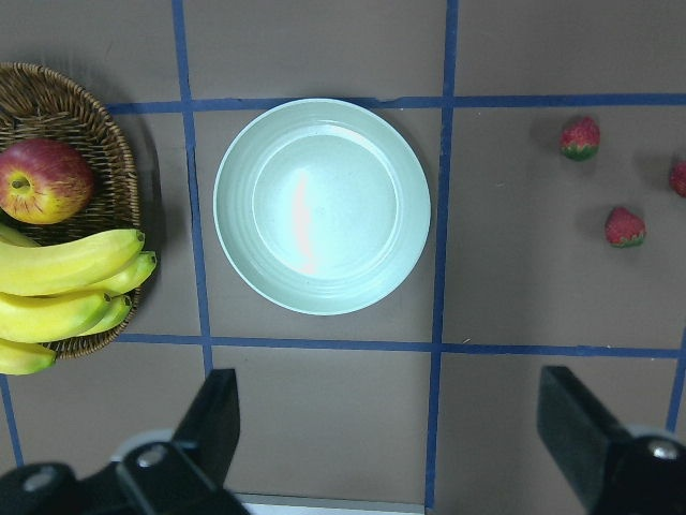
[request] Which item is narrower across in real life, one of the strawberries or the plate at pixel (323, 205)?
[reply] The strawberries.
[request] which way does the strawberries need to move to get to the plate at pixel (323, 205)? left or right?
[reply] Left.
